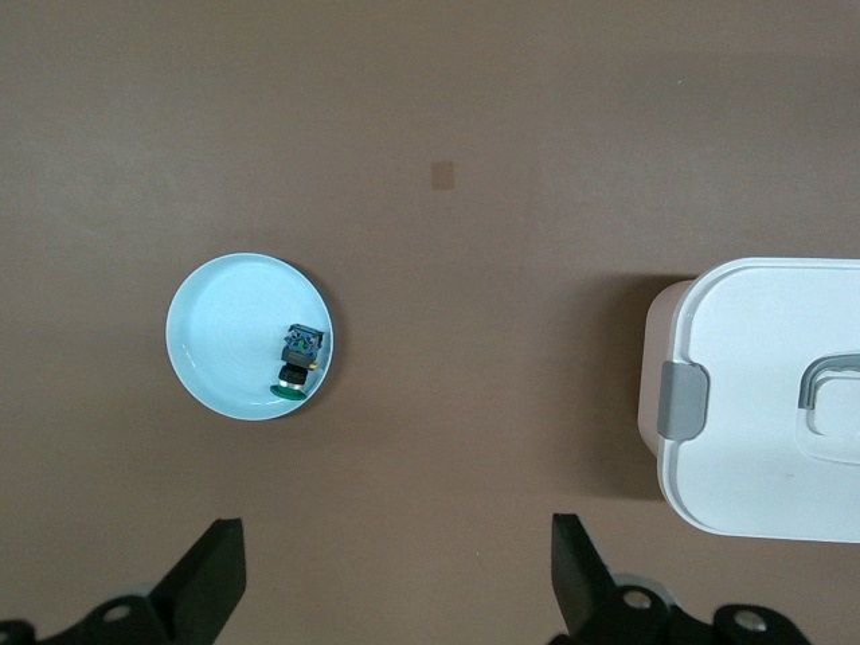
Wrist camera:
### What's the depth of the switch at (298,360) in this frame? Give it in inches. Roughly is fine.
22 inches

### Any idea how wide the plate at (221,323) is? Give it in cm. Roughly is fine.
18 centimeters

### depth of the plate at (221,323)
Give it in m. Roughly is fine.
0.58 meters

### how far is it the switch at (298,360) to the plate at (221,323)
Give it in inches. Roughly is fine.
4 inches

